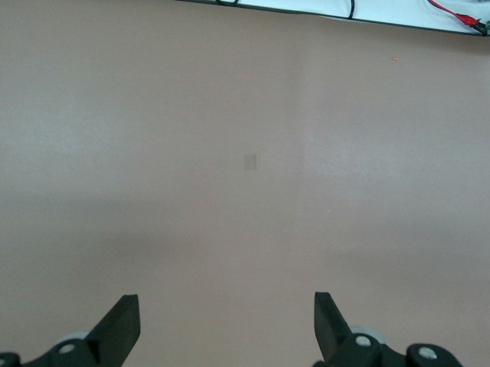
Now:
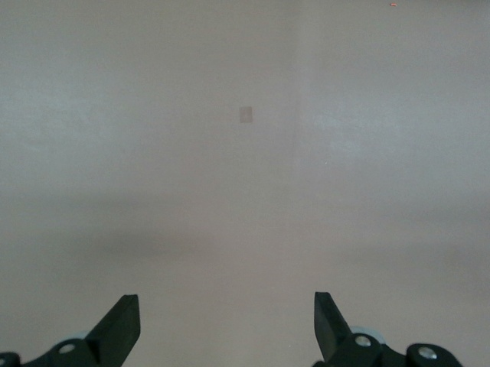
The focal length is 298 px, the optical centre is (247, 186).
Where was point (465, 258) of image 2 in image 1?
[469, 308]
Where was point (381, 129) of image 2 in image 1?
[384, 178]
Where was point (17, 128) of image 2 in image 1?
[23, 171]
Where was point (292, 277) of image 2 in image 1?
[294, 325]
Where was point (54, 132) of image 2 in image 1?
[59, 176]
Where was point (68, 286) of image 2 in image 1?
[65, 331]
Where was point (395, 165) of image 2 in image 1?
[397, 214]
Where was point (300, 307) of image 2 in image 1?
[301, 356]
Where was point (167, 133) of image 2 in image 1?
[171, 179]
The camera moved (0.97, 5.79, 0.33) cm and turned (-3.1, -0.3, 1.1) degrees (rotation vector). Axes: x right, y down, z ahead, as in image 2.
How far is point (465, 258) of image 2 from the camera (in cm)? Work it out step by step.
Same point in image 1: (469, 308)
Lens distortion: small
With the camera's turn undone = (469, 308) rotated by (3.1, 0.3, -1.1) degrees = (469, 286)
Disparity in y = 286 - 258 = 28 px
Pixels from centre = 286 - 186 = 100 px
Depth = (focal length * move down - pixels from centre * move ahead) / disparity = (298 * 5.79 - 100 * 0.33) / 28 = (1725.42 - 33) / 28 = 1692.42 / 28 = 60.4 cm
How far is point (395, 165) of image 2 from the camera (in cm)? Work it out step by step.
Same point in image 1: (397, 214)
Lens distortion: small
With the camera's turn undone = (397, 214) rotated by (3.1, 0.3, -1.1) degrees = (399, 195)
Disparity in y = 195 - 165 = 30 px
Pixels from centre = 195 - 186 = 9 px
Depth = (focal length * move down - pixels from centre * move ahead) / disparity = (298 * 5.79 - 9 * 0.33) / 30 = (1725.42 - 2.97) / 30 = 1722.45 / 30 = 57.4 cm
